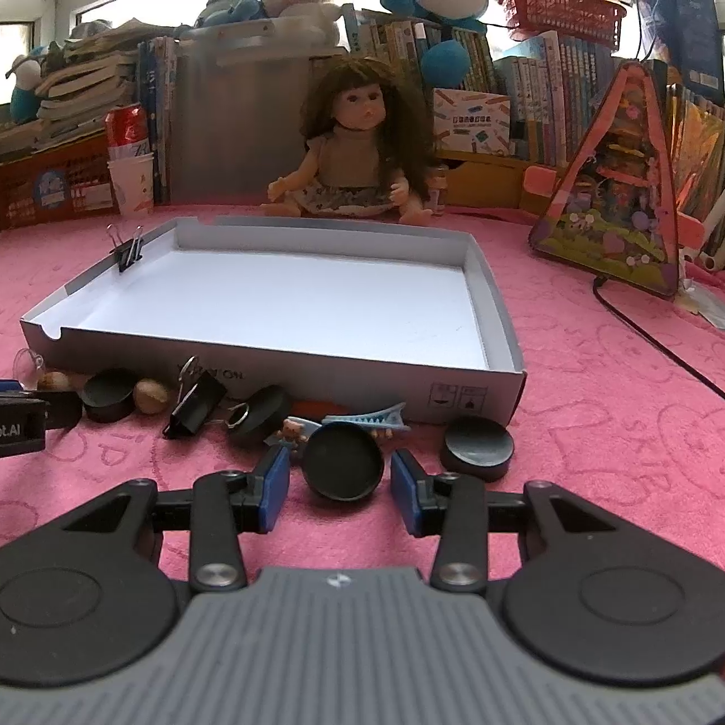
real distance the shallow grey box at x=361, y=315 to the triangular toy house at x=609, y=220 ... 31.2 centimetres.
width (the black round lid at x=343, y=464) ... 3.4 centimetres.
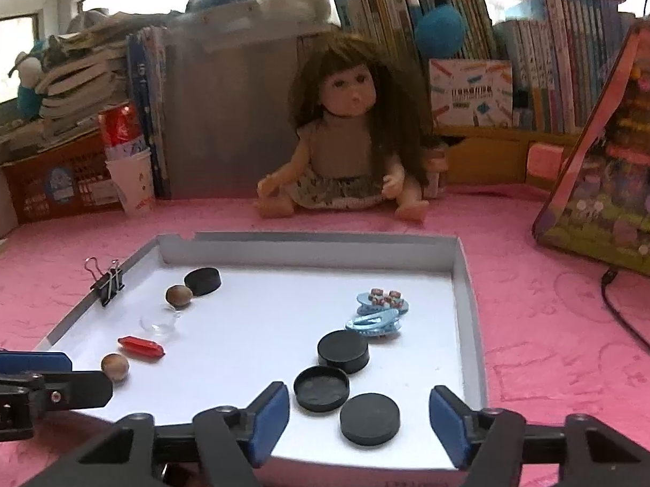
real distance the black binder clip at x=108, y=284 to the black round lid at x=369, y=416 ... 25.4 centimetres.
